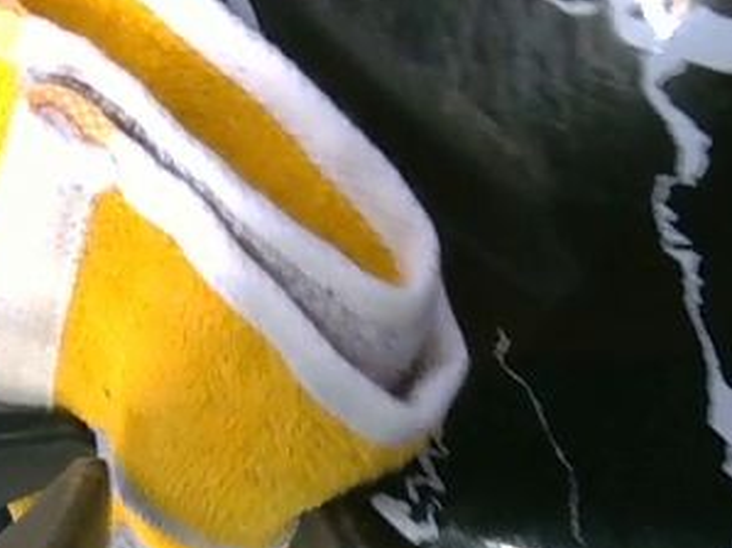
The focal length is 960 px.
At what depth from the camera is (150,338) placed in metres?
0.129

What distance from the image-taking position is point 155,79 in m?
0.118

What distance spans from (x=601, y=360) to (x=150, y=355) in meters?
0.059

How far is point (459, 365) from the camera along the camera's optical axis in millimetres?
118

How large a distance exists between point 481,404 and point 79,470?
0.058 meters

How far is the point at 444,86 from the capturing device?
4.21 inches

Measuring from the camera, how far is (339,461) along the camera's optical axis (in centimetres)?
12.0

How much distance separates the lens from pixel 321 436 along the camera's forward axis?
0.388ft

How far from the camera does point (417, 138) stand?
0.112 m

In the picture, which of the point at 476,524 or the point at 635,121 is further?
the point at 476,524

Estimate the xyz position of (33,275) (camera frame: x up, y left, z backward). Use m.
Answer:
(0.000, 0.049, -0.138)

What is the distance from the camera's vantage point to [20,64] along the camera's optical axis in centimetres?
12.0

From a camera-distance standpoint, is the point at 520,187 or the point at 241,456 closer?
the point at 520,187

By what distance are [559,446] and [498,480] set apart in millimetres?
12

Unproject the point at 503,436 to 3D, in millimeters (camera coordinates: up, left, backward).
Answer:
(-20, -17, -123)

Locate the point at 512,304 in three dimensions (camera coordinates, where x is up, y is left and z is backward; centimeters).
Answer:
(-0.4, -1.6, -11.4)

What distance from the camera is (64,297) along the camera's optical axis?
0.138m

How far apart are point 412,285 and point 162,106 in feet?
0.122

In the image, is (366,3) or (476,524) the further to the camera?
(476,524)

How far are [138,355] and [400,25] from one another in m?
0.058
